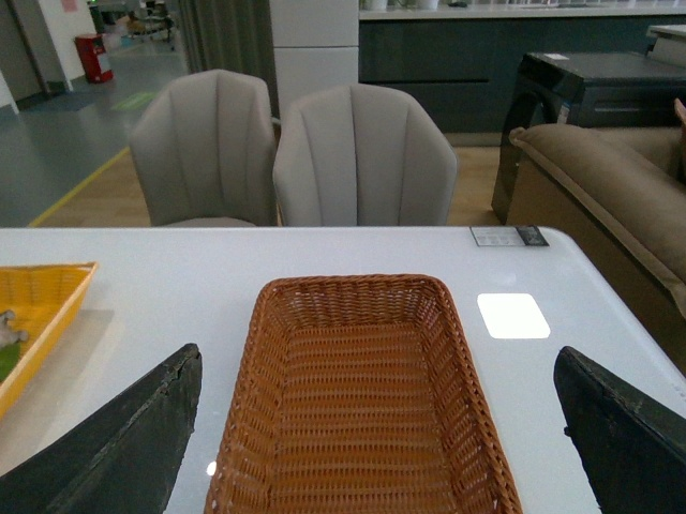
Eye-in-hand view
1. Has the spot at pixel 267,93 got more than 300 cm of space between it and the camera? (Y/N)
N.
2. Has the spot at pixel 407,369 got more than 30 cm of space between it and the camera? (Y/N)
Y.
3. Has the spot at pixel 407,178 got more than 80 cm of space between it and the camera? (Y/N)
Y.
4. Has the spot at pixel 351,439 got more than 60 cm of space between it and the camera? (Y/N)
N.
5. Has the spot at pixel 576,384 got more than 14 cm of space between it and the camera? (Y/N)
N.
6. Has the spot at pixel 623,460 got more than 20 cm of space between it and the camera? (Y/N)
N.
